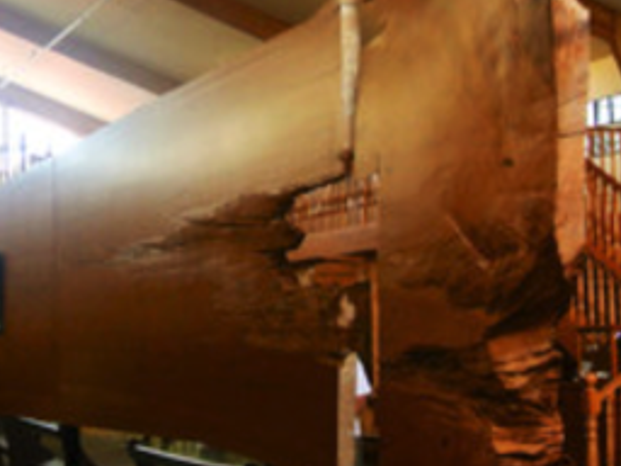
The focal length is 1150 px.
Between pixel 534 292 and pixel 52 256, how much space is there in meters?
3.13

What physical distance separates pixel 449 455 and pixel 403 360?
0.26 m

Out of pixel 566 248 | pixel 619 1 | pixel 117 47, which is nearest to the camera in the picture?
pixel 566 248

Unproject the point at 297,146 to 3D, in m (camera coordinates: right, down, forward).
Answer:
(-0.04, -0.23, 3.08)

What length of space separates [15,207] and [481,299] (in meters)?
3.66

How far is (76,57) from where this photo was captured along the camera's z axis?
61.1 ft

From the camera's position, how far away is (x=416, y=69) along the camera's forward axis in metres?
2.65

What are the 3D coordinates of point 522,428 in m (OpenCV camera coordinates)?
(0.44, 0.41, 2.48)

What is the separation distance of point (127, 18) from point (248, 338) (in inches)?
557

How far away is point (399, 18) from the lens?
2743mm

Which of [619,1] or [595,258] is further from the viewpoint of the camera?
[619,1]

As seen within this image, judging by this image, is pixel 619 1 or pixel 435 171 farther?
pixel 619 1

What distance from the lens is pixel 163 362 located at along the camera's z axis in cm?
398

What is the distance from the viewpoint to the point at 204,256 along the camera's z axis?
3621mm

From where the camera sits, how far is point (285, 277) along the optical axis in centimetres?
321

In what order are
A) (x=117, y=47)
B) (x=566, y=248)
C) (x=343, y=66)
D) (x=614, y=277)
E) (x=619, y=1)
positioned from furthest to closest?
1. (x=117, y=47)
2. (x=619, y=1)
3. (x=614, y=277)
4. (x=343, y=66)
5. (x=566, y=248)

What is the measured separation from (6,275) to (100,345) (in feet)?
4.84

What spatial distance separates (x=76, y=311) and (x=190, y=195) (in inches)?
51.3

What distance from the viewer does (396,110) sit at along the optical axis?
272 cm

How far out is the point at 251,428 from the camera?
11.3 feet

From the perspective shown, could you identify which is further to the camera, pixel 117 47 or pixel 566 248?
pixel 117 47

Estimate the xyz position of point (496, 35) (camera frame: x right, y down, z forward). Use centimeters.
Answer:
(37, -40, 239)

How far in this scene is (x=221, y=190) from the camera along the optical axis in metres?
3.47
